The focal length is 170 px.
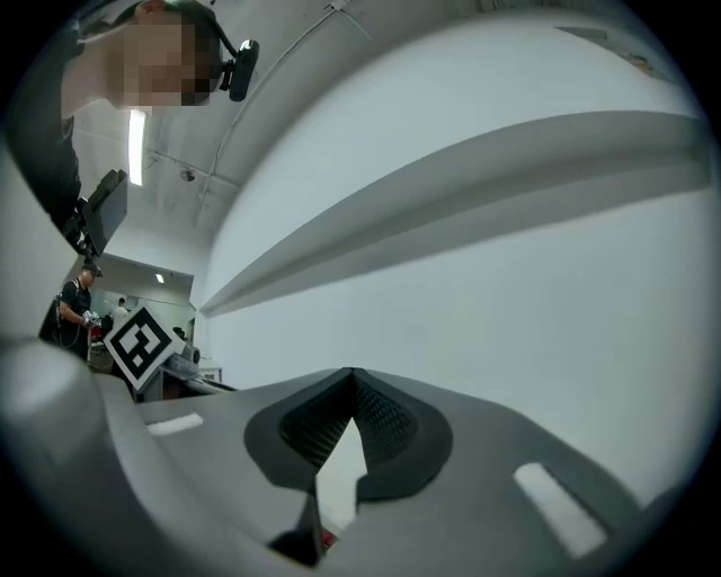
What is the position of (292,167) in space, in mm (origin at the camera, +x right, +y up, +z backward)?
(-362, 659, -825)

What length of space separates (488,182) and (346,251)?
0.523 meters

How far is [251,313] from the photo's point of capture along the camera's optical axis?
1.105 metres

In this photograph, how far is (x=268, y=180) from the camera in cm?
105.4

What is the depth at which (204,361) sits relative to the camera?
1612 millimetres

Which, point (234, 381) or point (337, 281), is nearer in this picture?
point (337, 281)

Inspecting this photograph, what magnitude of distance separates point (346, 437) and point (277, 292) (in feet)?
2.545

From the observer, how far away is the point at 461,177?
1.220 ft

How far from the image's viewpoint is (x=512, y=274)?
309 millimetres

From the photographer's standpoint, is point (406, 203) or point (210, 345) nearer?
point (406, 203)

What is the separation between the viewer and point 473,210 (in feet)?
1.278

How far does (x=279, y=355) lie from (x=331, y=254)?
0.565 m

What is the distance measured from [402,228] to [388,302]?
239 mm

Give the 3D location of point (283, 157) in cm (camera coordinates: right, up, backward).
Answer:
(-53.2, 92.2, -102.1)

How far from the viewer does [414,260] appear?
472mm

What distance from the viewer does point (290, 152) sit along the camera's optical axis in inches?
37.62

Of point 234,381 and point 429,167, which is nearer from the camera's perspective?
point 429,167
